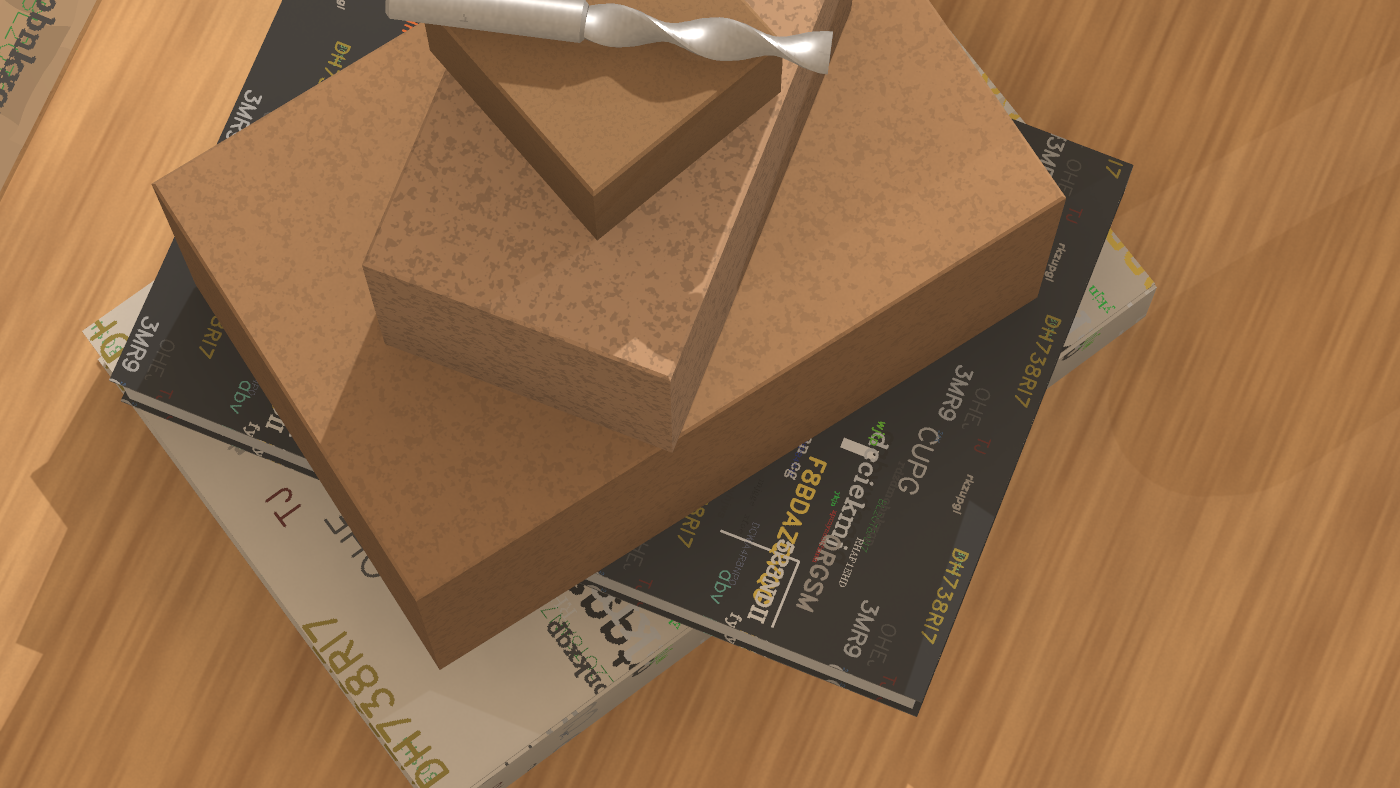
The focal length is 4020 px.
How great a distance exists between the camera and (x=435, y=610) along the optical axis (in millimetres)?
993

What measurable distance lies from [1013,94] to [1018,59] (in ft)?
0.035

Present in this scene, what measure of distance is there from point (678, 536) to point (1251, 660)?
0.169 m

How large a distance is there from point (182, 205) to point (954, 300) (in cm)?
19.7

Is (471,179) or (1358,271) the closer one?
(471,179)

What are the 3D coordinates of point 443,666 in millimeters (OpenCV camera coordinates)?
(-68, 72, 1058)

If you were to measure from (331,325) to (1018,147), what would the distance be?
0.578ft

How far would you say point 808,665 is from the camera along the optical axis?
3.543 ft

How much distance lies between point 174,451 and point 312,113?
13.7 centimetres

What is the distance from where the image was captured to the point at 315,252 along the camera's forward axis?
0.994 metres

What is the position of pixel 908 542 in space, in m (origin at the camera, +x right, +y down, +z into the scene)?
(0.055, 0.040, 1.069)

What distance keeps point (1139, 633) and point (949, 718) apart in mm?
58

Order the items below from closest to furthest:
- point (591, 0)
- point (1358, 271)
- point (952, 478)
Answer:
1. point (591, 0)
2. point (952, 478)
3. point (1358, 271)

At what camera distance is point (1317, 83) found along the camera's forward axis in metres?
1.158

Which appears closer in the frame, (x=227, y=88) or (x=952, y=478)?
(x=952, y=478)

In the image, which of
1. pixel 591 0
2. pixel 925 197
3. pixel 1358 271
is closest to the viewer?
pixel 591 0

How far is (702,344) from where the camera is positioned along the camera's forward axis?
0.954m

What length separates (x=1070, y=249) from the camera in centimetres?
108.9

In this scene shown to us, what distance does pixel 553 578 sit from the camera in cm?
104.1

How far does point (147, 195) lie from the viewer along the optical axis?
3.773 feet

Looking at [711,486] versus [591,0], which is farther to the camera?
[711,486]

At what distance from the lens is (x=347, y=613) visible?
108.8 cm

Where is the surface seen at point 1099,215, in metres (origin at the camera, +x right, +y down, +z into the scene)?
(0.109, -0.049, 1.092)
